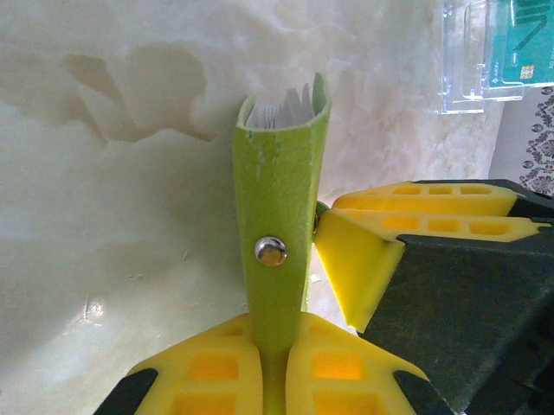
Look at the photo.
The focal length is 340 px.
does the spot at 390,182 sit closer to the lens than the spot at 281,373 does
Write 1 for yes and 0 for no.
0

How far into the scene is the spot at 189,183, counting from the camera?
0.110 meters

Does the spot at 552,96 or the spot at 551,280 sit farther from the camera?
the spot at 552,96

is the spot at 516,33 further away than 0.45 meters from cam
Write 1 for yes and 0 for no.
0

